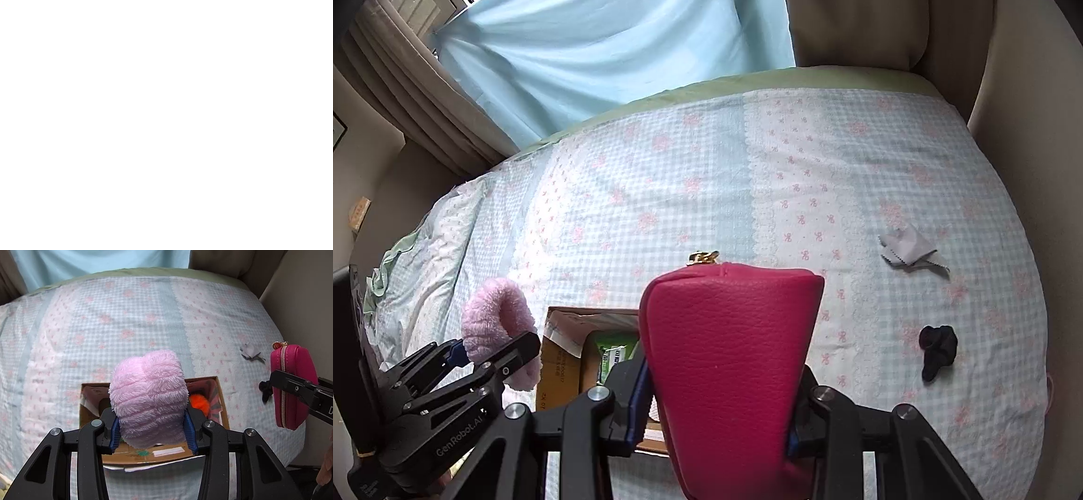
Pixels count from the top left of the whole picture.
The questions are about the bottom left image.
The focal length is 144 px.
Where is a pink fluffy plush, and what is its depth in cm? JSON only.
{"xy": [149, 396], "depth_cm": 8.2}
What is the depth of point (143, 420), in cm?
8.2
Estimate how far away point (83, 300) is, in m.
0.535
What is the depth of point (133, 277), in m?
0.603
